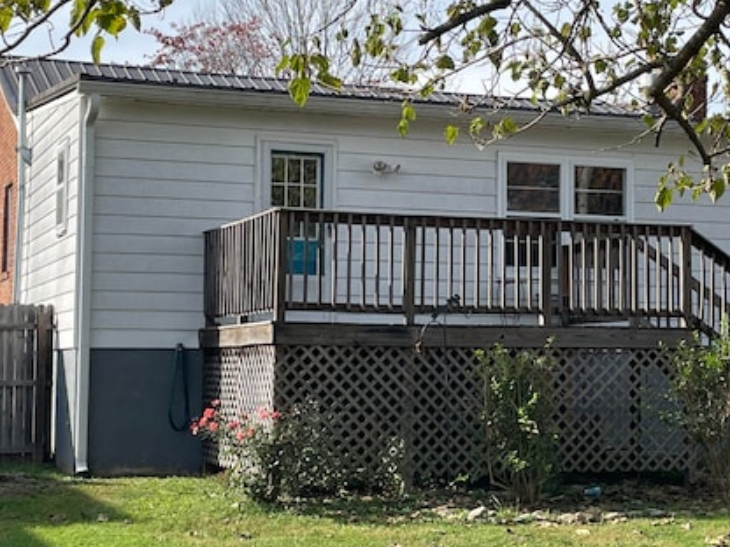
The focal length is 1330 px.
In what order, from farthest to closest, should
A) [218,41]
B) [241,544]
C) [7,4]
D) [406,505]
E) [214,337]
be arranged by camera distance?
1. [218,41]
2. [214,337]
3. [406,505]
4. [241,544]
5. [7,4]

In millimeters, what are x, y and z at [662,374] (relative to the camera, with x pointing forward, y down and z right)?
(12754, 976, 2872)

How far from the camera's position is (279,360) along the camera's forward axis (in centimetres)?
1189

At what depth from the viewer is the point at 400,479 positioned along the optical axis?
11738 mm

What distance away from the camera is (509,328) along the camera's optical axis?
12.4m

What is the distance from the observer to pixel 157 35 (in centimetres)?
3450

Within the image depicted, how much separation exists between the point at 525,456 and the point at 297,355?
2.23 meters

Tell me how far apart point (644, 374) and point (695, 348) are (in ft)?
2.18

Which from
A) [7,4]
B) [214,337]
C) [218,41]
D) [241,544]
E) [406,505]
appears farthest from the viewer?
[218,41]

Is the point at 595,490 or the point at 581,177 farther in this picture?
the point at 581,177

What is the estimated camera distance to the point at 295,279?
14422mm

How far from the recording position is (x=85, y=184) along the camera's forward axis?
13915 millimetres

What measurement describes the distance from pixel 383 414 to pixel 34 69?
9.72 m

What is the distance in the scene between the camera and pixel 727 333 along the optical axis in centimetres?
1244

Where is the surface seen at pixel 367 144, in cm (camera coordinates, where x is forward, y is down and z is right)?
(1505, -146, 3)

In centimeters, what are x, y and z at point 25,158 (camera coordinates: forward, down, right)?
(1777, -152, -446)

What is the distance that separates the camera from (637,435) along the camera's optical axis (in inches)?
494

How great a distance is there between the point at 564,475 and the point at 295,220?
3567 millimetres

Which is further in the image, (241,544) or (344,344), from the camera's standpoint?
(344,344)

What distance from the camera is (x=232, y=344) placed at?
43.0ft

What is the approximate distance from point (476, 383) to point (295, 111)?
14.0 feet

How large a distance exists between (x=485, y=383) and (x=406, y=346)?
0.99m
